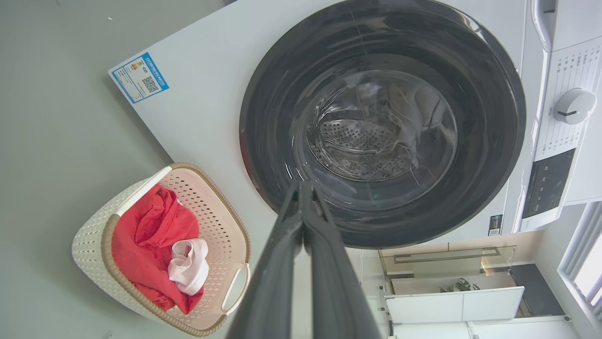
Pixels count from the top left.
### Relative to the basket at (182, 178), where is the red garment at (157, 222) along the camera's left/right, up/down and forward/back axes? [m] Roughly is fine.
Left 0.04 m / down 0.09 m / back 0.03 m.

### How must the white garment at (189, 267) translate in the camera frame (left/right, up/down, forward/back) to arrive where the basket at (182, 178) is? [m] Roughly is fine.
Left 0.01 m / up 0.19 m / forward 0.00 m.

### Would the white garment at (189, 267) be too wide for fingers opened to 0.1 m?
No.

